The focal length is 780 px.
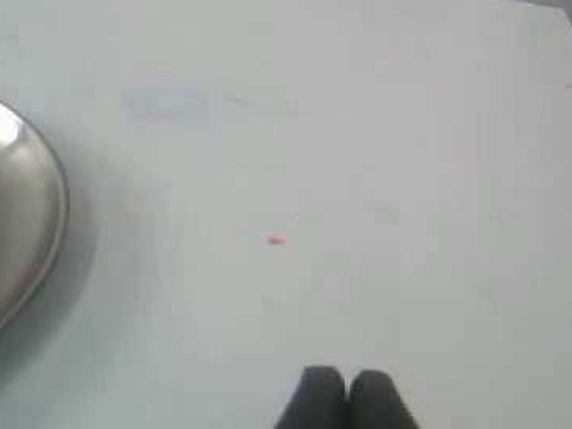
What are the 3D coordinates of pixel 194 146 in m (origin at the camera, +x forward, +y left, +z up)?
(0.460, 0.053, 0.039)

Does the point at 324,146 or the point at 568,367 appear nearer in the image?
the point at 568,367

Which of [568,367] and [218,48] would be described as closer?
[568,367]

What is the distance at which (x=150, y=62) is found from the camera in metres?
0.533

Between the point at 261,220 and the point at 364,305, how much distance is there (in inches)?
3.07

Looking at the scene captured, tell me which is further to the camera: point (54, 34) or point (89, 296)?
point (54, 34)

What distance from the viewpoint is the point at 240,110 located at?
500mm

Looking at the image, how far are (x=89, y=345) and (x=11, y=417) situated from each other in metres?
0.043

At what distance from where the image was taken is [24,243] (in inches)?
14.48

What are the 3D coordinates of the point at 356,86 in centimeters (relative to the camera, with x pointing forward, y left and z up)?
(54.5, -5.0, 9.0)

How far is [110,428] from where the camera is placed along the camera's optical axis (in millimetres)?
303

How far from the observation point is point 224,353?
0.339m

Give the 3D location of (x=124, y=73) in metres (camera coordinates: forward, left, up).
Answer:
(0.517, 0.103, 0.091)

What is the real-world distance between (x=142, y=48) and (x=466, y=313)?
30.1cm

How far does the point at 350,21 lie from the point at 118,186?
0.950 feet

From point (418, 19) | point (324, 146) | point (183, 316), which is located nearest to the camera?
point (183, 316)

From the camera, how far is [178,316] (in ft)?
1.157

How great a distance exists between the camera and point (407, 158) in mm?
480

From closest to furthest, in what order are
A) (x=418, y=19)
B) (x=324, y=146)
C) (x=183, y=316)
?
(x=183, y=316)
(x=324, y=146)
(x=418, y=19)

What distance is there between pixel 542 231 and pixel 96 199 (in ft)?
0.803

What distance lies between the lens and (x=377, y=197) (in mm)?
442

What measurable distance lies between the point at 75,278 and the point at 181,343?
6.2cm

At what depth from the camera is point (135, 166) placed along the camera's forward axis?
43.9cm
